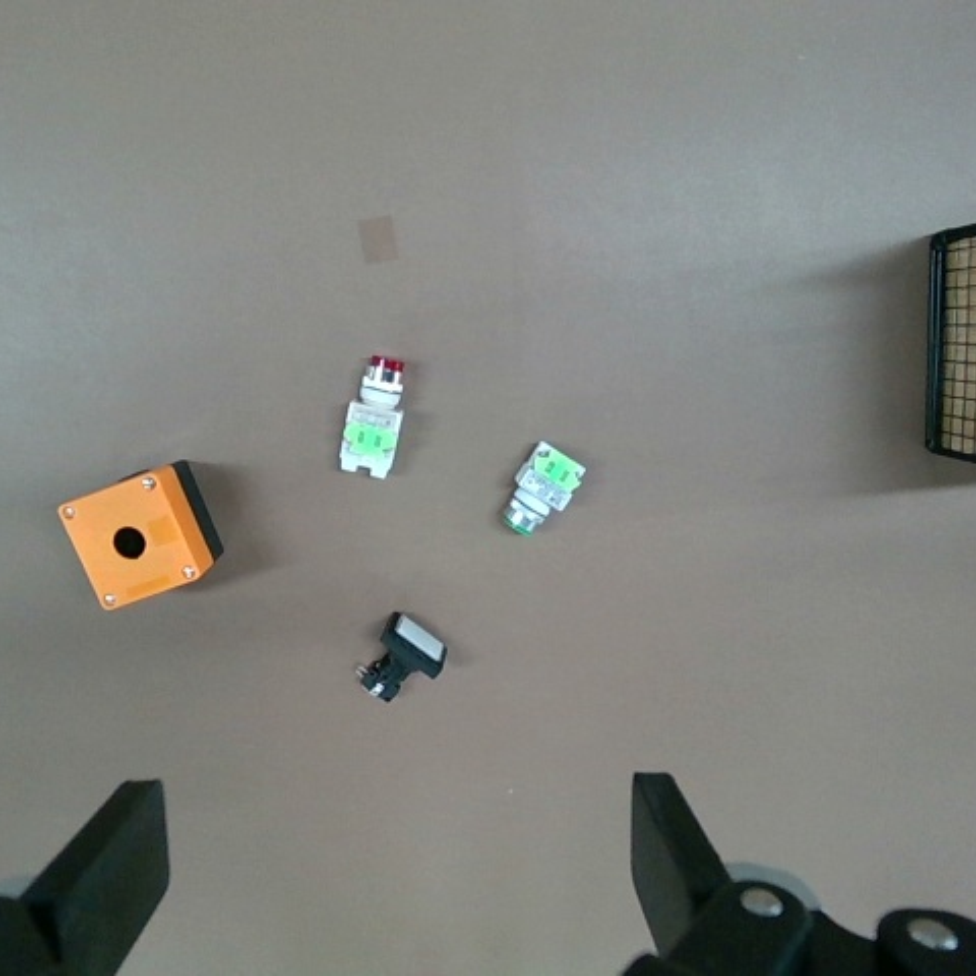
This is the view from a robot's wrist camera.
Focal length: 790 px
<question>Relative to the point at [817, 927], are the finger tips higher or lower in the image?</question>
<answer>higher</answer>
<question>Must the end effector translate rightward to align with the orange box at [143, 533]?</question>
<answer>no</answer>
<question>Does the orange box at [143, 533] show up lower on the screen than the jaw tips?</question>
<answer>no</answer>
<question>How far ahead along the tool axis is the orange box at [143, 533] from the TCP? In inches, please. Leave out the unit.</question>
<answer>14.0</answer>
